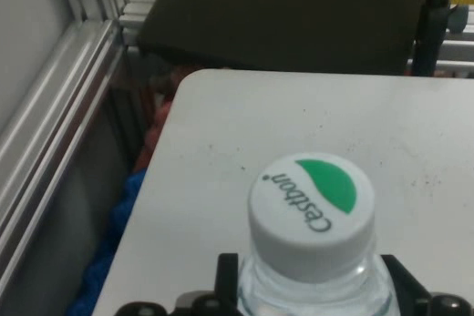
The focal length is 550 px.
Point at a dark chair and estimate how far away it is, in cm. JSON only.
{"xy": [287, 13], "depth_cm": 66.1}
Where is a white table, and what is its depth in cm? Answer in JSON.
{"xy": [433, 136], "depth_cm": 49.7}
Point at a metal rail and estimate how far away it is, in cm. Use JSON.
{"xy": [23, 164], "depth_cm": 60.5}
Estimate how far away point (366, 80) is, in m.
0.555
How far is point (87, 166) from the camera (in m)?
0.853
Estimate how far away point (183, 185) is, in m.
0.498
